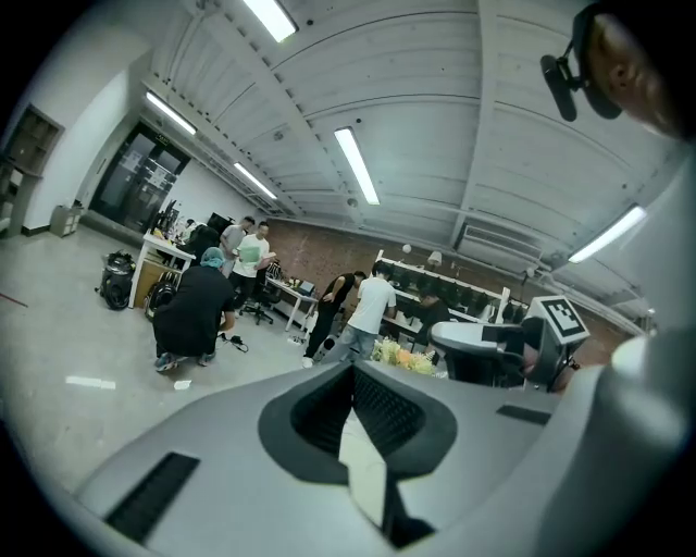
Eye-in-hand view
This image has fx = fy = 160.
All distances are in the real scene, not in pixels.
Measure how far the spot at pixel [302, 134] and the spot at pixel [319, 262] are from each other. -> Roughly 8.8 ft.
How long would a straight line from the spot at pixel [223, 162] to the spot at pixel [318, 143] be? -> Just about 9.3 ft.
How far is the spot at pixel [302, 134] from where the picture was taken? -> Somewhere near 5.7 ft.
